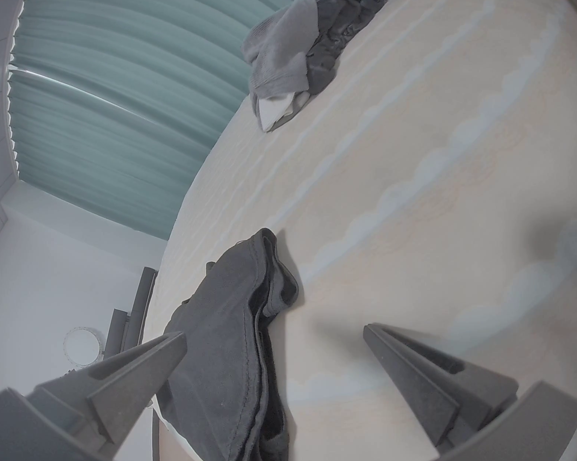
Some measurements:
Input: Distance of the spot at pixel [230, 273] from the lens? In cm, please. Use a full sentence.
Output: Relative to the camera, the spot at pixel [230, 273] sits at a depth of 18.0 cm.
Input: Between the spot at pixel [144, 304] and the spot at pixel [166, 101], what's the distance? In cm, please. Use a full sentence.
Output: The distance separating the spot at pixel [144, 304] and the spot at pixel [166, 101] is roughly 219.4 cm.
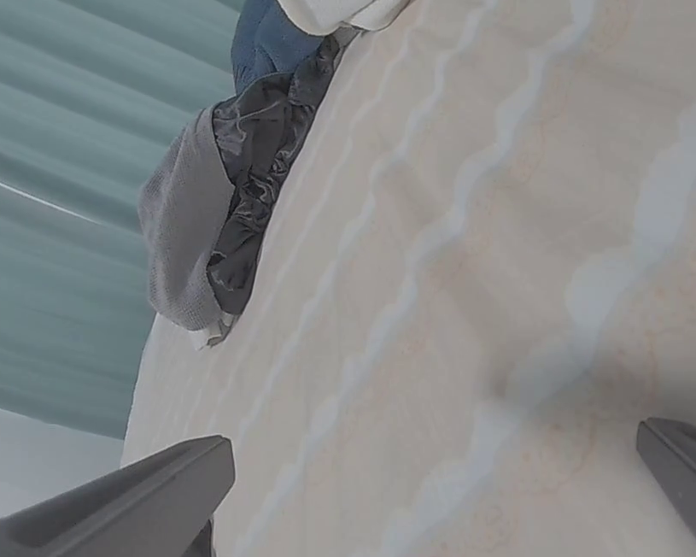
Input: Distance of the spot at pixel [646, 142] from the lens? In cm, please. Use a full sentence.
Output: Relative to the camera, the spot at pixel [646, 142] sits at a depth of 9.7 cm.
Input: Between the spot at pixel [440, 494] and the spot at pixel [646, 142], what's the distance? In cm, please. Use a full sentence.
Output: The distance separating the spot at pixel [440, 494] and the spot at pixel [646, 142] is roughly 12.3 cm.
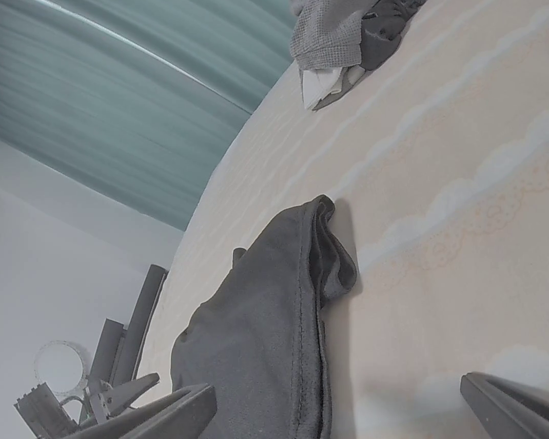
Input: Distance of the spot at pixel [412, 124] from the lens? In cm, please. Use a full sentence.
Output: Relative to the camera, the spot at pixel [412, 124] sits at a depth of 15.1 cm.
Input: Between the spot at pixel [430, 51] and the spot at pixel [448, 23], what's the distance? In cm, please. Use a full sentence.
Output: The distance separating the spot at pixel [430, 51] and the spot at pixel [448, 23] is roughly 3.8 cm.
